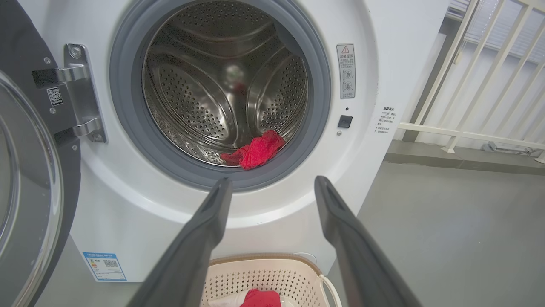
Question: In this picture, how far from the camera is the point at x=467, y=80, in inches? Reply in plain English.
Answer: In camera coordinates, the point at x=467, y=80 has a depth of 50.4 inches.

Question: Find the distance between the point at x=268, y=240 and the camera. Use inches. Reply in plain English.
Answer: In this image, the depth of the point at x=268, y=240 is roughly 17.6 inches.

Question: What's the as-the-crow-flies distance from the point at x=268, y=240 to the point at x=51, y=190, in inches? Reply in plain English.
Answer: In the real scene, the point at x=268, y=240 and the point at x=51, y=190 are separated by 14.6 inches, point to point.

Question: the camera and the point at x=408, y=57 less than 5 inches apart? Reply YES or NO.
Answer: NO

Question: Which lies at a shorter distance from the camera: the point at x=161, y=213 or the point at x=150, y=36? Reply in plain English.
Answer: Comparing the point at x=161, y=213 with the point at x=150, y=36, the nearer to the camera is the point at x=150, y=36.

